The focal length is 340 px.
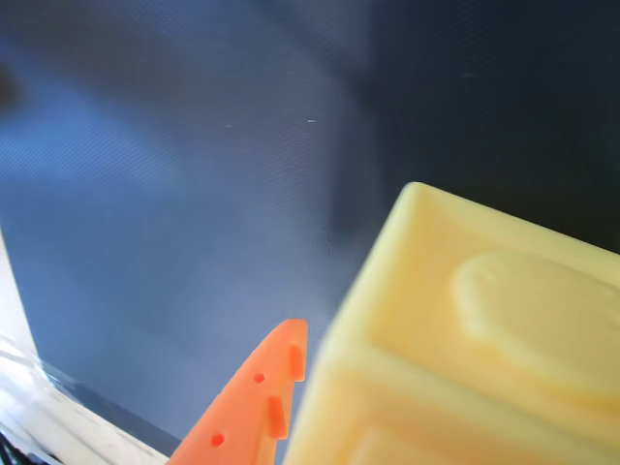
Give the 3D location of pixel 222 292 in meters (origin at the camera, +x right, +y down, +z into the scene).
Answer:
(-0.060, 0.038, 0.234)

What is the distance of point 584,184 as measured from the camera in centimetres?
14.9

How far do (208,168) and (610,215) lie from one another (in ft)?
0.66

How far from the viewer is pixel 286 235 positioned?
0.655 feet

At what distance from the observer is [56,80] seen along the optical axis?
0.631 ft

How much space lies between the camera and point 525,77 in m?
0.14

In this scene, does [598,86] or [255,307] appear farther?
[255,307]

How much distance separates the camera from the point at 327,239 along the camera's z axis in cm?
19.5

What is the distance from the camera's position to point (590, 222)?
156 mm

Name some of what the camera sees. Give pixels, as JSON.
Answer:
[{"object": "yellow block", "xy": [465, 379]}]

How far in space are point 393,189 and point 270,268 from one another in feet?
0.30

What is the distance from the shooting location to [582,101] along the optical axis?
0.443ft

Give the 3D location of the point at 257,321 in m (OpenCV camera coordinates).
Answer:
(-0.036, 0.060, 0.239)

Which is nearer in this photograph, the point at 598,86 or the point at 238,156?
the point at 598,86

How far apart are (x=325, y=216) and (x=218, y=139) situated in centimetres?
7.2

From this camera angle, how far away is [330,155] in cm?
17.1
